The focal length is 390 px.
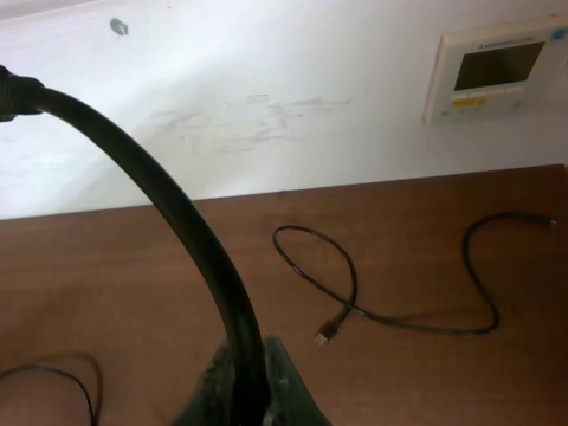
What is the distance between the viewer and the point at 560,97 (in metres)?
0.507

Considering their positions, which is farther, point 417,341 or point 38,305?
point 38,305

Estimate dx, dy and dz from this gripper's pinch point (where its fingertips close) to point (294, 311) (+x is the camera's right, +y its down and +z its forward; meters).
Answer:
(0.021, 0.108, 0.462)

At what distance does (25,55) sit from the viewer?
1.375 ft

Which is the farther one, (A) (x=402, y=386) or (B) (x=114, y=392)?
(B) (x=114, y=392)

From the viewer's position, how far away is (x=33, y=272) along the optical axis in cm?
64.7

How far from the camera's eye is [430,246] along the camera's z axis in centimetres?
58.4

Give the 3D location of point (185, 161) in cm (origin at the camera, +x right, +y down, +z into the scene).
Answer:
(-15.6, -8.1, 59.4)

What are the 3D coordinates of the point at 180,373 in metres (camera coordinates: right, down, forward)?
(-0.145, 0.225, 0.528)

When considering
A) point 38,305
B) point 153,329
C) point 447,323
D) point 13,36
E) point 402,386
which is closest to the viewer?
point 13,36

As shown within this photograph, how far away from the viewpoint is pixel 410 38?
1.406 ft

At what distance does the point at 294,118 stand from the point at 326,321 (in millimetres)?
284

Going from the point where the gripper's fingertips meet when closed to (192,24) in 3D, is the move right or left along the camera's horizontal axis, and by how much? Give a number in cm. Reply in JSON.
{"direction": "left", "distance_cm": 9.1}

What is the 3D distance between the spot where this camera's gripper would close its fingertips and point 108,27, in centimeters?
42.5

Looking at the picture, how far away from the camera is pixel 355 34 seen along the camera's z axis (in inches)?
16.62

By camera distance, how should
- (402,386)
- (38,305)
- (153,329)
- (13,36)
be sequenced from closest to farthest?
(13,36) → (402,386) → (153,329) → (38,305)

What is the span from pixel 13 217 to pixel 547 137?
930 mm

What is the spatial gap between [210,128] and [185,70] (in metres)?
0.100

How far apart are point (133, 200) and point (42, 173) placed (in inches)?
6.02

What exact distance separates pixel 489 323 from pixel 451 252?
0.107 meters

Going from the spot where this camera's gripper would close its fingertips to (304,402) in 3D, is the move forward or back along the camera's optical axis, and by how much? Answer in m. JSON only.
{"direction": "back", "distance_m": 0.033}

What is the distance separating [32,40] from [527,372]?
696mm

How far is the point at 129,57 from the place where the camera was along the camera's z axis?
431 mm

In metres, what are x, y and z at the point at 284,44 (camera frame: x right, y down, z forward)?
(0.000, -0.188, 0.427)

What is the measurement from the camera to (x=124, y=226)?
0.674 metres

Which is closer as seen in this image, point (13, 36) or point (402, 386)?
point (13, 36)

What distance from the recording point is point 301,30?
414mm
